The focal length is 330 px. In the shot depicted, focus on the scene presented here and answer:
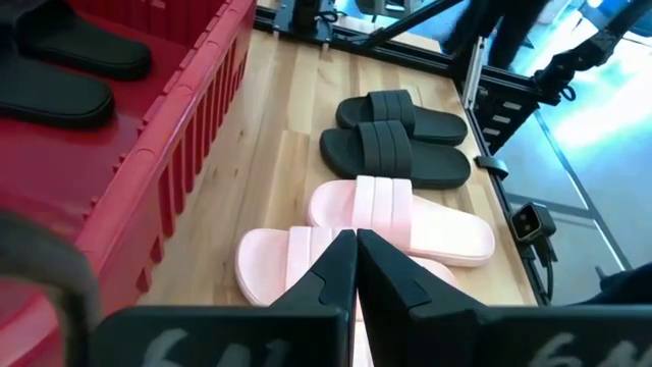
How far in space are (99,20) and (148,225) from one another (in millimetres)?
481

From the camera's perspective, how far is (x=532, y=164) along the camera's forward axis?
2302 millimetres

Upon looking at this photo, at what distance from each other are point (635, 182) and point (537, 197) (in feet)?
3.563

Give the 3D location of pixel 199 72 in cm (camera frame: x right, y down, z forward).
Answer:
(-9.3, -8.2, 23.7)

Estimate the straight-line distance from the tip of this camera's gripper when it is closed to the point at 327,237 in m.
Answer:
0.243

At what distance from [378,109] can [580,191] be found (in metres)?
2.386

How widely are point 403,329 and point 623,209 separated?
2955 mm

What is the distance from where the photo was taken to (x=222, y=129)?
49.0 cm

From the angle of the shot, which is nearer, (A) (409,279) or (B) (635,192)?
(A) (409,279)

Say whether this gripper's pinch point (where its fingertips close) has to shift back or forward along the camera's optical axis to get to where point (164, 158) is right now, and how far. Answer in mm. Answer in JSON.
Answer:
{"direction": "forward", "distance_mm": 80}

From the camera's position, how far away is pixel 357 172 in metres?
0.472

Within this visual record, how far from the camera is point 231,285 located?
1.137ft

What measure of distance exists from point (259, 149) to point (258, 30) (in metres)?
0.359

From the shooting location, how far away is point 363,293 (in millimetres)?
89

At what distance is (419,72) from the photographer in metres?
0.763

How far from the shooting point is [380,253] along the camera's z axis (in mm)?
83

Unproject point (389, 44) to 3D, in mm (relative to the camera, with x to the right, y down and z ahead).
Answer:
(144, -333, 769)

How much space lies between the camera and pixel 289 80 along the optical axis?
61.5 centimetres

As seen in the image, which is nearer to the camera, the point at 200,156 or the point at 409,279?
the point at 409,279

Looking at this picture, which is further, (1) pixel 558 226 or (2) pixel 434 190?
(1) pixel 558 226

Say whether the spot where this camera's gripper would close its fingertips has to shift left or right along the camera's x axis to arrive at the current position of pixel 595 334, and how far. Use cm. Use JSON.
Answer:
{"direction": "right", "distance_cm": 1.8}

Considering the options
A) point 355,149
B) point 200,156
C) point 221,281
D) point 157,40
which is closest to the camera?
point 221,281

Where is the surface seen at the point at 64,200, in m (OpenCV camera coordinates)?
(-0.281, 0.014, 0.348)

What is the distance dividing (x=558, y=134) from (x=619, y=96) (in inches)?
63.52

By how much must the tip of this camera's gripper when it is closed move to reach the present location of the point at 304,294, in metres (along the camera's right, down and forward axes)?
(-0.015, 0.001, -0.047)

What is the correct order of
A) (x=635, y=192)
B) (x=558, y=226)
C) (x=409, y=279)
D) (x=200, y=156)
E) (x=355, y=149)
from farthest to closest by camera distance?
(x=635, y=192)
(x=558, y=226)
(x=355, y=149)
(x=200, y=156)
(x=409, y=279)

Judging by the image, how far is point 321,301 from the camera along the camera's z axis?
0.061 m
